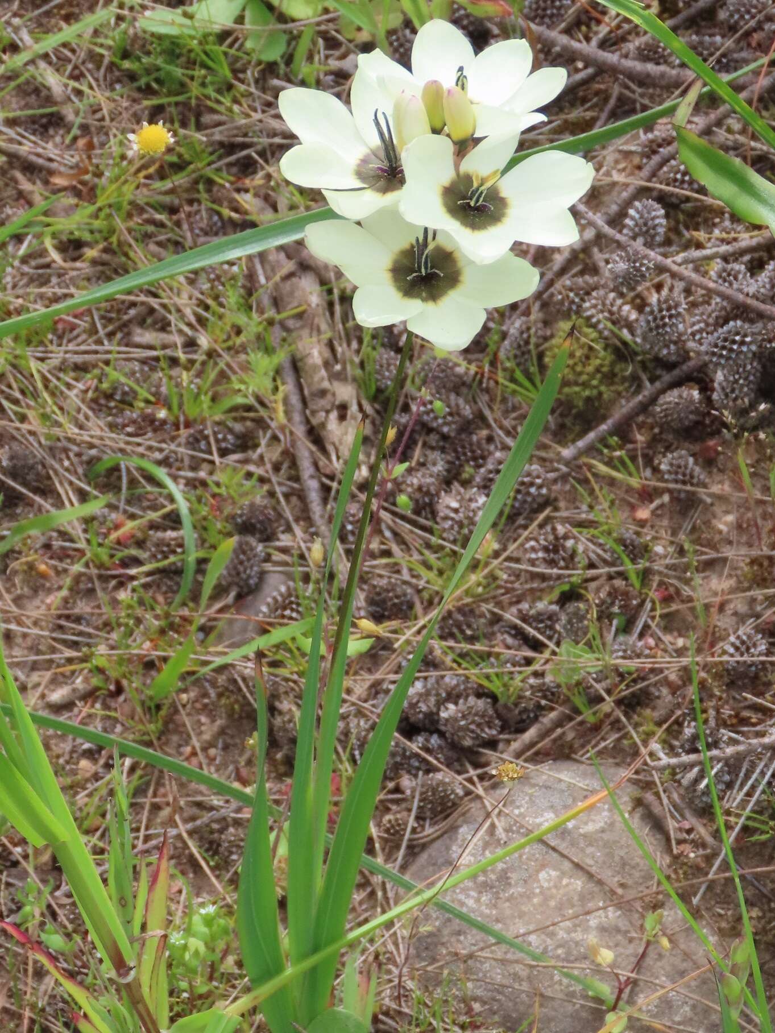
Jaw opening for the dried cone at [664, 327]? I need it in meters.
0.015 meters
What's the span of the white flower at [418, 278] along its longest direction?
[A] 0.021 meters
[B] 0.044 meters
B
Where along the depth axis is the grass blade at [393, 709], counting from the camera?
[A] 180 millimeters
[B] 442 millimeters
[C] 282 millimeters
C
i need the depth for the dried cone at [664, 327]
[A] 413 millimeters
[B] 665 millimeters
A
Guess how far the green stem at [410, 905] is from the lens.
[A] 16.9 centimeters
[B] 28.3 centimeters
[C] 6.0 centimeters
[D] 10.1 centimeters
B
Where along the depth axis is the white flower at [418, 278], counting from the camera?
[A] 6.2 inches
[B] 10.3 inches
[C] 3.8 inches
B
